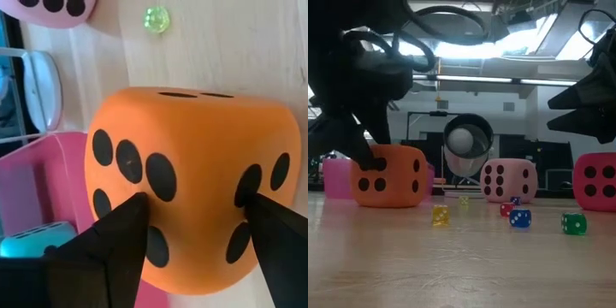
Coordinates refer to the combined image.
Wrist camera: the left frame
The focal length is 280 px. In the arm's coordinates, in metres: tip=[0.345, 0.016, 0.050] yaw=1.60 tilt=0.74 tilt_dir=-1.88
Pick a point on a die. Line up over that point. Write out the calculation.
Die: at (191, 183)
Where the gripper would land: (197, 205)
Offset right in the picture ≈ 0.009 m (measured parallel to the ground, though from here the point appears left of the landing spot)
Offset up in the picture ≈ 0.013 m
Picture right, in the arm's axes = (cos(yaw), sin(yaw)) = (cos(1.60), sin(1.60)) = (-0.029, 1.000)
Picture up, in the arm's axes = (-sin(yaw), cos(yaw)) = (-1.000, -0.029)
Move = offset right × picture right + offset up × picture up = 0.009 × (-0.029, 1.000) + 0.013 × (-1.000, -0.029) = (-0.013, 0.009) m
New position = tip + move = (0.345, 0.016) + (-0.013, 0.009) = (0.332, 0.025) m
Distance to move = √((-0.013)² + 0.009²) = 0.016 m
Already lined up (within 0.02 m)? 0.016 < 0.02, so yes
